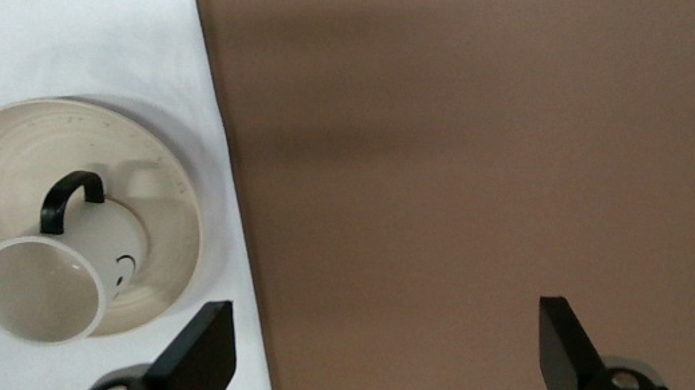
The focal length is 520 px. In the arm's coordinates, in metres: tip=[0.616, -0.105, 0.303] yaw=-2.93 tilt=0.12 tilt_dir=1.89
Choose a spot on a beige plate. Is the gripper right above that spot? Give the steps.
Beige plate: pixel (42, 138)
Going straight down, the gripper lands at: (401, 104)
Error right in the image ≈ -0.314 m
Error up in the image ≈ -0.020 m
Image right, in the arm's axes = (cos(yaw), sin(yaw)) = (cos(-2.93), sin(-2.93)) = (-0.978, -0.210)
Image up, in the arm's axes = (-sin(yaw), cos(yaw)) = (0.210, -0.978)
Move = error right × image right + error up × image up = -0.314 × (-0.978, -0.210) + (-0.020) × (0.210, -0.978) = (0.303, 0.085) m
Goal = tip + move = (0.616, -0.105) + (0.303, 0.085) = (0.919, -0.020) m
Length of the move = √(0.303² + 0.085²) = 0.315 m
Lined up (within 0.02 m)? 0.315 ≥ 0.02, so no
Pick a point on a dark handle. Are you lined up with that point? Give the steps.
Dark handle: pixel (54, 205)
Going straight down, the gripper lands at: (401, 104)
Error right in the image ≈ -0.263 m
Error up in the image ≈ -0.055 m
Image right, in the arm's axes = (cos(yaw), sin(yaw)) = (cos(-2.93), sin(-2.93)) = (-0.978, -0.210)
Image up, in the arm's axes = (-sin(yaw), cos(yaw)) = (0.210, -0.978)
Move = error right × image right + error up × image up = -0.263 × (-0.978, -0.210) + (-0.055) × (0.210, -0.978) = (0.246, 0.109) m
Goal = tip + move = (0.616, -0.105) + (0.246, 0.109) = (0.862, 0.004) m
Length of the move = √(0.246² + 0.109²) = 0.269 m
Lined up (within 0.02 m)? 0.269 ≥ 0.02, so no
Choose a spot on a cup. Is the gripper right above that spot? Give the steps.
Cup: pixel (58, 278)
Going straight down, the gripper lands at: (401, 104)
Error right in the image ≈ -0.311 m
Error up in the image ≈ -0.146 m
Image right, in the arm's axes = (cos(yaw), sin(yaw)) = (cos(-2.93), sin(-2.93)) = (-0.978, -0.210)
Image up, in the arm's axes = (-sin(yaw), cos(yaw)) = (0.210, -0.978)
Move = error right × image right + error up × image up = -0.311 × (-0.978, -0.210) + (-0.146) × (0.210, -0.978) = (0.273, 0.208) m
Goal = tip + move = (0.616, -0.105) + (0.273, 0.208) = (0.889, 0.103) m
Length of the move = √(0.273² + 0.208²) = 0.343 m
Lined up (within 0.02 m)? 0.343 ≥ 0.02, so no
